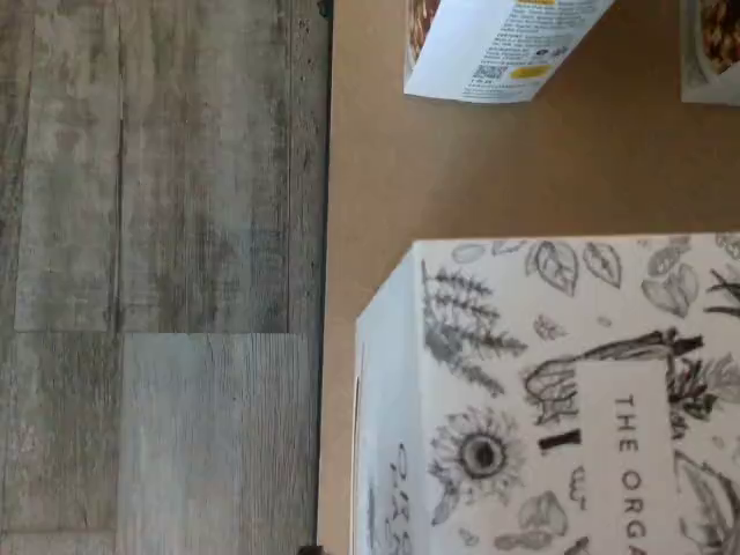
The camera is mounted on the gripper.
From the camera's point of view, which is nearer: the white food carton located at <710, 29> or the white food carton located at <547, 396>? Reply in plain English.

The white food carton located at <547, 396> is nearer the lens.

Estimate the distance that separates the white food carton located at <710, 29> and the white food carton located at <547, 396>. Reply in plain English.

0.249 m

